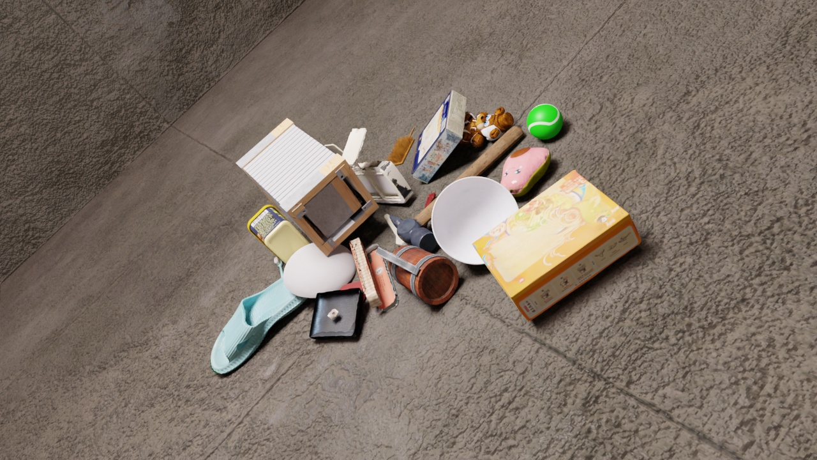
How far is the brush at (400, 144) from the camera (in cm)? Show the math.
Edge pixels: (413, 127), (393, 164)
True size across the line of sight ~ 9.9 cm
Apparent size = sqrt((413 - 393)**2 + (164 - 127)**2) = 42 px
Focal length ~ 590 px
Depth = focal length * true size / apparent size = 590 * 9.9 / 42 = 139.1 cm
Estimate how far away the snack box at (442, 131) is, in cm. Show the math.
Edge pixels: (466, 98), (412, 175)
True size across the line of sight ~ 19.6 cm
Apparent size = sqrt((466 - 412)**2 + (175 - 98)**2) = 94 px
Depth = focal length * true size / apparent size = 590 * 19.6 / 94 = 123.0 cm
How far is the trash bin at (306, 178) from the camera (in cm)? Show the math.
Edge pixels: (266, 136), (355, 230)
True size across the line of sight ~ 26.3 cm
Apparent size = sqrt((355 - 266)**2 + (230 - 136)**2) = 129 px
Depth = focal length * true size / apparent size = 590 * 26.3 / 129 = 120.3 cm
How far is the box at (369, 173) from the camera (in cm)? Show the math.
Edge pixels: (347, 137), (406, 202)
True size across the line of sight ~ 18.0 cm
Apparent size = sqrt((406 - 347)**2 + (202 - 137)**2) = 88 px
Depth = focal length * true size / apparent size = 590 * 18.0 / 88 = 120.7 cm
